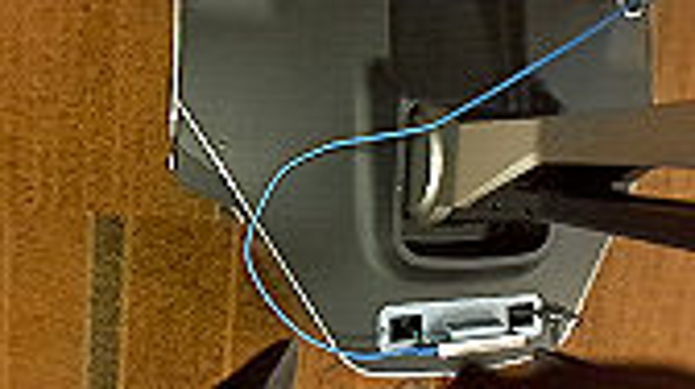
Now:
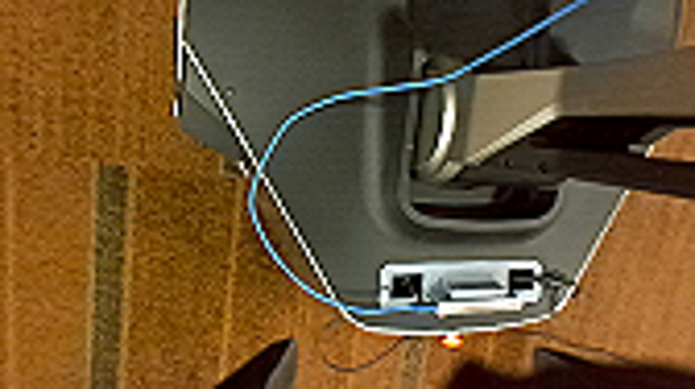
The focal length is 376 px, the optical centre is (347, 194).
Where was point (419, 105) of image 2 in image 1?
[407, 151]
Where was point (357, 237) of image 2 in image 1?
[354, 281]
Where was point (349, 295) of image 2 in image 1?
[348, 341]
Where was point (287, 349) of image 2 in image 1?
on the gripper
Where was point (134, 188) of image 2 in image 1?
[130, 236]
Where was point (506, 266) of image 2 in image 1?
[505, 303]
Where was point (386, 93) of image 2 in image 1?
[374, 142]
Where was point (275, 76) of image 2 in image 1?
[266, 128]
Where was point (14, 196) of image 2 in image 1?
[10, 250]
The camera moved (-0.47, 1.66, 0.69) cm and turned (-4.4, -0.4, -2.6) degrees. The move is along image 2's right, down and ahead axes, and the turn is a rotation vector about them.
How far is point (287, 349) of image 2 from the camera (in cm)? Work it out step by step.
Match in image 1: it moves with the camera, so can't triangulate
Depth ≈ 11.4 cm
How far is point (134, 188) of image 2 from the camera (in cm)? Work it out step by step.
Match in image 1: (130, 236)
Lens distortion: small
With the camera's turn undone = (130, 236) rotated by (4.4, 0.4, 2.6) degrees = (133, 197)
Parallax in y = 197 - 188 = 9 px, too small to triangulate
Depth ≈ 64.6 cm
